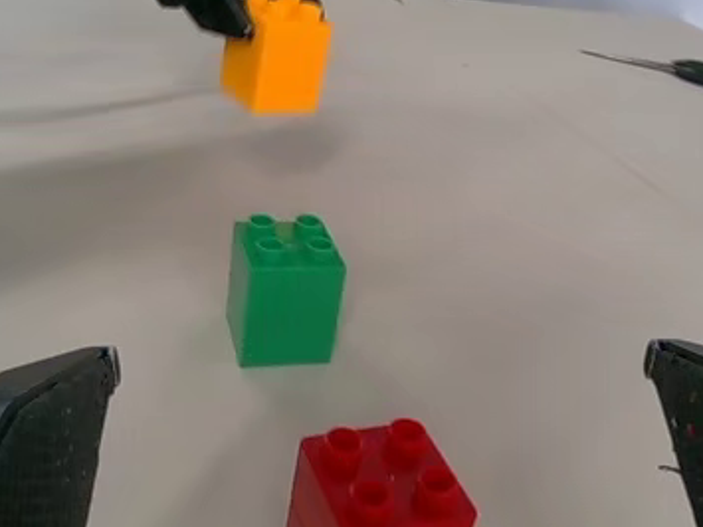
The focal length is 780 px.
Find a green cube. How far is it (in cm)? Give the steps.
Location: (286, 296)
Edge pixels: (287, 222), (287, 363)
Size in the image = 363 − 222 = 141 px
True size ≈ 4.7 cm
Distance = focal length × true size ÷ size in the image = 780 × 4.7 ÷ 141 = 26.0 cm
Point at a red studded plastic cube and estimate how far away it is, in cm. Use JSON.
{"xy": [383, 516], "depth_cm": 16.1}
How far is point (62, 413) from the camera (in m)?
0.084
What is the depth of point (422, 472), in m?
0.173
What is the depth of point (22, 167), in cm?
34.4
